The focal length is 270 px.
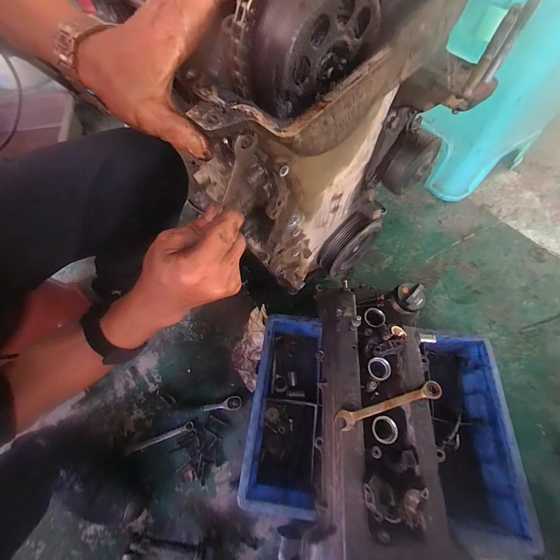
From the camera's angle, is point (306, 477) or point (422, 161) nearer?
point (422, 161)

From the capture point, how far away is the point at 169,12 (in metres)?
0.17

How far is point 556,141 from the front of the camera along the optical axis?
0.94 m

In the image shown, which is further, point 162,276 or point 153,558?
point 153,558

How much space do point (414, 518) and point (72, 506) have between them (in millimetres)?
567

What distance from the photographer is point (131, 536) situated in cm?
45.2

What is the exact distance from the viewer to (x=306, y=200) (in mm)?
323

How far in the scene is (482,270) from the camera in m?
0.71

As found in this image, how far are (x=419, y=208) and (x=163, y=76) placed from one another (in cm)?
79.1

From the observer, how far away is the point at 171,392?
572mm

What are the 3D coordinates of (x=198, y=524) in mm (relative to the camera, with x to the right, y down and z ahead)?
(-145, 434, 475)

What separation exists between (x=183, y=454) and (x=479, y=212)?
0.98 m

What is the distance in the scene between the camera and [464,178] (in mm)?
739

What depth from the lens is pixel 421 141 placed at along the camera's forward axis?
1.204ft

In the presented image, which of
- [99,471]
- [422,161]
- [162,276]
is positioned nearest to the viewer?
[162,276]

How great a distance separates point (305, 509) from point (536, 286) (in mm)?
757

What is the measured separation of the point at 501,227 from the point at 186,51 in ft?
2.96

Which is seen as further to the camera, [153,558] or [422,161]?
[153,558]

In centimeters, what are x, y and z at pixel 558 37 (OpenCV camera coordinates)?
(52.3, -45.5, 50.1)

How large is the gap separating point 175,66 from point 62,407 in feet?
2.21

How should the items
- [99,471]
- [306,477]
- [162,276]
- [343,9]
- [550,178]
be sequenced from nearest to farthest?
[343,9]
[162,276]
[306,477]
[99,471]
[550,178]

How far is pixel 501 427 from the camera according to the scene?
448 millimetres

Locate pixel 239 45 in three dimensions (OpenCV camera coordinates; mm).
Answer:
(-24, -141, 161)
